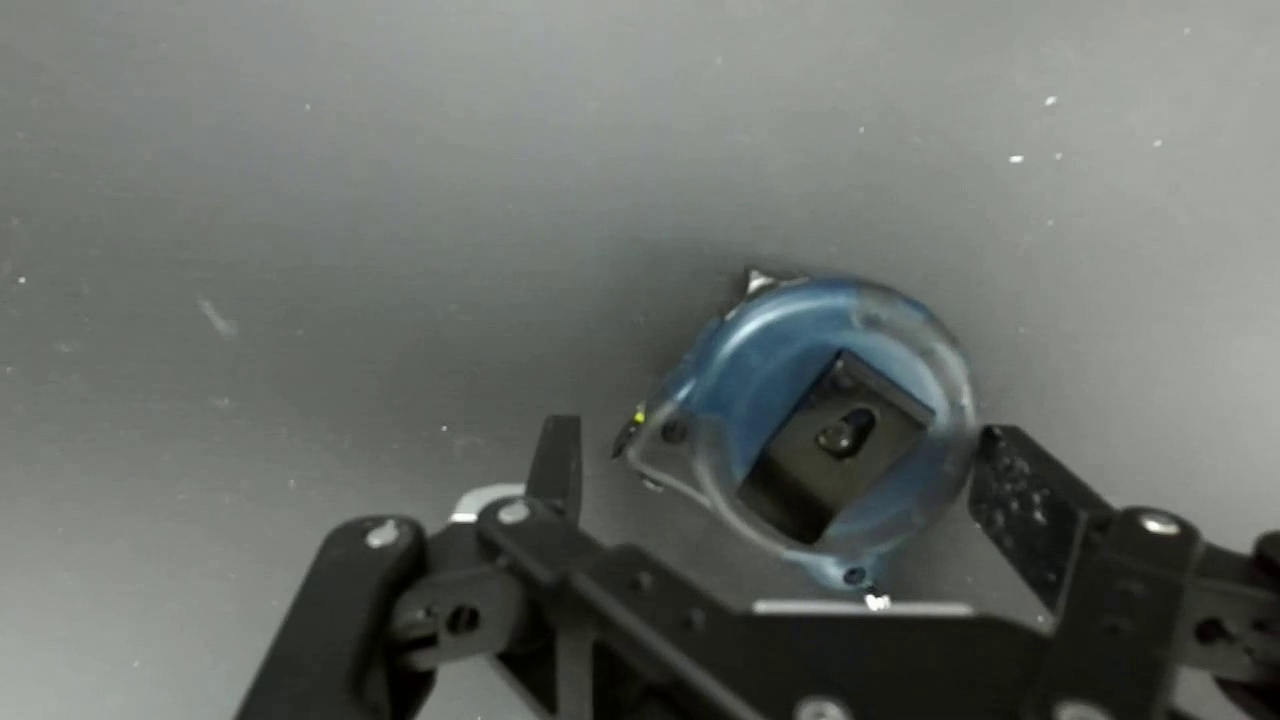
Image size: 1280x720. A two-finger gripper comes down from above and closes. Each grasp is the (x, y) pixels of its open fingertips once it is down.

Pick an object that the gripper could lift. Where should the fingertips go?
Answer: [[610, 478], [981, 322]]

